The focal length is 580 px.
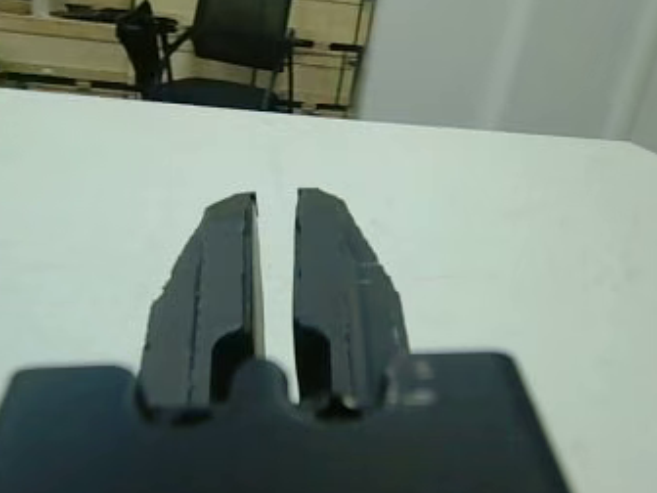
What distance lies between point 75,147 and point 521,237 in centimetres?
34.3

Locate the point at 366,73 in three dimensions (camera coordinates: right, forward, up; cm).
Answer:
(17.1, 262.6, 78.3)

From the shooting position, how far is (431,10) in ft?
8.128

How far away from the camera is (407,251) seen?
36.1 centimetres

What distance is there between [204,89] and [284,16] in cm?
45.1

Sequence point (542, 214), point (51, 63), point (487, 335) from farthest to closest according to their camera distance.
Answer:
point (51, 63), point (542, 214), point (487, 335)

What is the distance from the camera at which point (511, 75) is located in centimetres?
254.2

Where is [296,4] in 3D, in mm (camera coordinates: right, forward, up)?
(-148, 2624, 1107)

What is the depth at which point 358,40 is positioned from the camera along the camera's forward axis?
8.935 feet

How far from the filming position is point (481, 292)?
12.86 inches

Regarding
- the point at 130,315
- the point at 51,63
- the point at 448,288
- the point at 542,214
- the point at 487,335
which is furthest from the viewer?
the point at 51,63

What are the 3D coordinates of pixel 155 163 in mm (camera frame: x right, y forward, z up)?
(-134, 439, 65)

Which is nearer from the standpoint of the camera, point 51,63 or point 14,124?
point 14,124

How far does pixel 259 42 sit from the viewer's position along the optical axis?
2.343m

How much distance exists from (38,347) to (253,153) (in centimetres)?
30.8

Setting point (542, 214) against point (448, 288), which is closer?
point (448, 288)

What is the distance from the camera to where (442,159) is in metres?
0.558

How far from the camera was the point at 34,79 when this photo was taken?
2443 millimetres

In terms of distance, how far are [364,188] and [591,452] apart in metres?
0.271

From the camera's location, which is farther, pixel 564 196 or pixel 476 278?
pixel 564 196

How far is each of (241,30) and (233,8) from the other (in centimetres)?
9.7

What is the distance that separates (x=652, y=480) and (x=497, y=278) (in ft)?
0.470

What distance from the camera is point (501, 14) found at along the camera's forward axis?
8.027 ft
